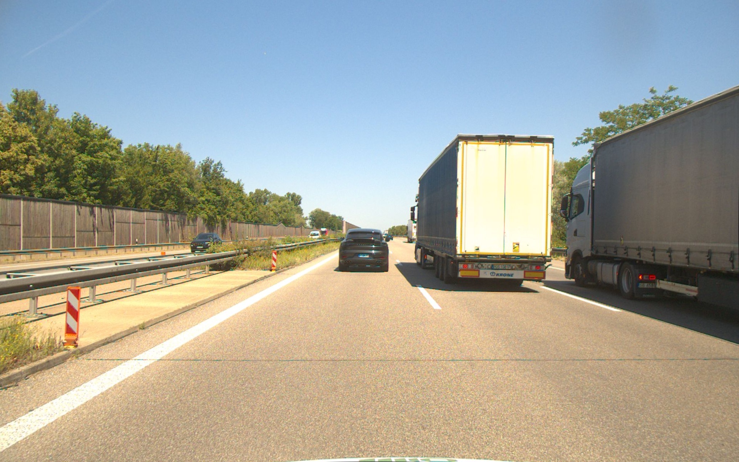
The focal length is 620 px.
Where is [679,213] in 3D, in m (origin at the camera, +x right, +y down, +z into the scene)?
(6.33, -0.27, 12.96)

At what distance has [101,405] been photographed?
5.37m

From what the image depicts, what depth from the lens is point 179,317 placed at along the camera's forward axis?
1073cm

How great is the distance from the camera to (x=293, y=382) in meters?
6.22

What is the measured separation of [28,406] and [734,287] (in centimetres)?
1099

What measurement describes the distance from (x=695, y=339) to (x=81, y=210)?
54110mm

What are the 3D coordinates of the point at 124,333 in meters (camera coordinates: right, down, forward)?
(-3.51, 1.41, 8.68)

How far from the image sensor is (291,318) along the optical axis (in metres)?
10.8

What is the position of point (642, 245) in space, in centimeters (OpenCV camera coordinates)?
(634, 41, 1476)

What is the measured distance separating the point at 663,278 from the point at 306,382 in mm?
10490

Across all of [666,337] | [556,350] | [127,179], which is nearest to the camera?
[556,350]

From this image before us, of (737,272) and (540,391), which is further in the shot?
(737,272)

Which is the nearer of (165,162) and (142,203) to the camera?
(142,203)

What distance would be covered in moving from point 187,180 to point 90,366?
76135 mm

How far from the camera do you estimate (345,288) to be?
16.7 meters

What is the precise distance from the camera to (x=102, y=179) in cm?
5766

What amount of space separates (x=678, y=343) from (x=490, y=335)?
8.46 feet

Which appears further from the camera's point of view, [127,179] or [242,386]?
[127,179]

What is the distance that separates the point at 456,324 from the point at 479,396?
441cm

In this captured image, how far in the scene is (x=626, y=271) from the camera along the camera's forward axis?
15832 millimetres

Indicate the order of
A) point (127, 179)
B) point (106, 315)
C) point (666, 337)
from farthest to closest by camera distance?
point (127, 179)
point (106, 315)
point (666, 337)

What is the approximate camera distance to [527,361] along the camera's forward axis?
24.2 feet

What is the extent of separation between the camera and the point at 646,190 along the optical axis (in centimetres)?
1453
